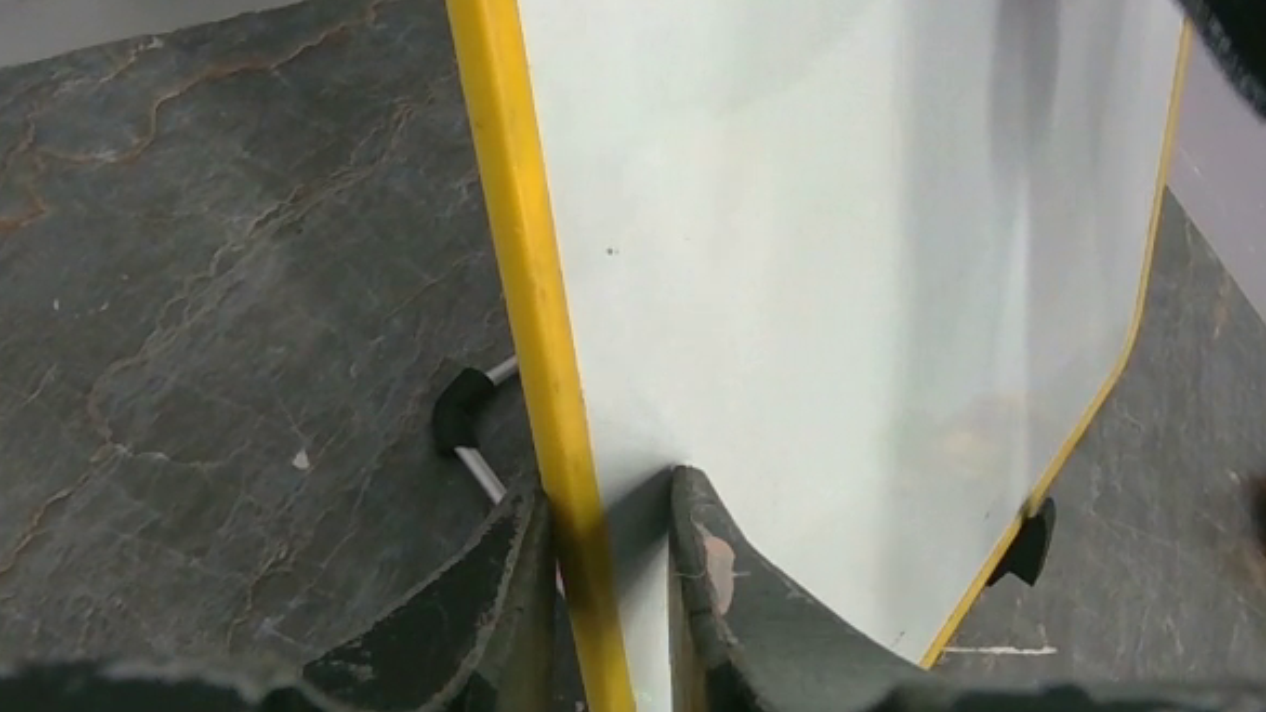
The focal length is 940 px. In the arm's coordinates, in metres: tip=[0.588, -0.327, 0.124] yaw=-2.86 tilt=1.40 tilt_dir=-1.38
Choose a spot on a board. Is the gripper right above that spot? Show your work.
Board: pixel (821, 128)
Going straight down, the gripper lands at: (610, 491)
Gap right in the picture: about 0.022 m
Gap up in the picture: about 0.057 m
Picture right, in the arm's axes = (cos(yaw), sin(yaw)) = (cos(-2.86), sin(-2.86)) = (-0.961, -0.278)
Picture up, in the arm's axes = (-sin(yaw), cos(yaw)) = (0.278, -0.961)
Move = gap right * picture right + gap up * picture up = 0.022 * (-0.961, -0.278) + 0.057 * (0.278, -0.961) = (-0.005, -0.061) m
New position = tip + move = (0.588, -0.327) + (-0.005, -0.061) = (0.583, -0.388) m
Length of the move = sqrt((-0.005)^2 + (-0.061)^2) = 0.061 m
Lined up (within 0.02 m)? 0.061 >= 0.02, so no
